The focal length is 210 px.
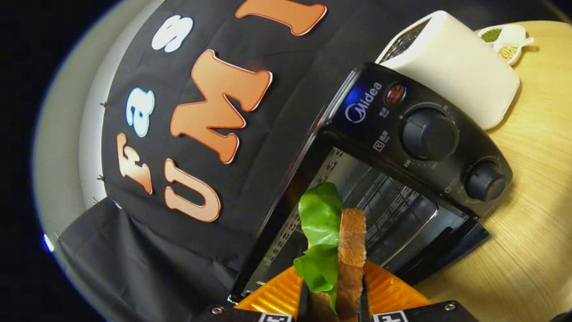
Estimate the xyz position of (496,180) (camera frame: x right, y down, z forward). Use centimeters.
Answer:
(14.6, 1.3, 8.9)

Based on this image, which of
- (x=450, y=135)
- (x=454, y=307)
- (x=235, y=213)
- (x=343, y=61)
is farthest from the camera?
(x=235, y=213)

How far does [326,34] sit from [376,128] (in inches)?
20.41

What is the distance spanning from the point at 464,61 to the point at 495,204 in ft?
0.57

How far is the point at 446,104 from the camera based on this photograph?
9.6cm

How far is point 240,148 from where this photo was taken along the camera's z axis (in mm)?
648

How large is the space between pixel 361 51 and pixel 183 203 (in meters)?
0.90

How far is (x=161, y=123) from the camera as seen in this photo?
68.3 centimetres

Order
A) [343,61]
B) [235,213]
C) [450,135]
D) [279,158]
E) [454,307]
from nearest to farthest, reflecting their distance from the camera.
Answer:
[454,307] < [450,135] < [343,61] < [279,158] < [235,213]

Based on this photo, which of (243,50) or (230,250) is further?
(230,250)

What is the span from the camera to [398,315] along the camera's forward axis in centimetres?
4.8

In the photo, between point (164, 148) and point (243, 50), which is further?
point (164, 148)

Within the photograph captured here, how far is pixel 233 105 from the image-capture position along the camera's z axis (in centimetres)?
59.5

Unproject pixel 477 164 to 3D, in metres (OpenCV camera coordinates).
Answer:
(0.136, -0.001, 0.103)

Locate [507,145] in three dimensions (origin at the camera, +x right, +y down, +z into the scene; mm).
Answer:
(244, -28, 131)

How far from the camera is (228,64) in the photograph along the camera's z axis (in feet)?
1.80

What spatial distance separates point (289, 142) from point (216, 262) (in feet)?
2.49

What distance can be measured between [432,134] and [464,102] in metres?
0.14

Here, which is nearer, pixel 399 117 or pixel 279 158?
pixel 399 117

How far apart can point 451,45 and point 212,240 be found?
103.4cm

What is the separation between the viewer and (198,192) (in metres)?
0.76

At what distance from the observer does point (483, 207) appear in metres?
0.12

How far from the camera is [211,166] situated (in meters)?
0.70
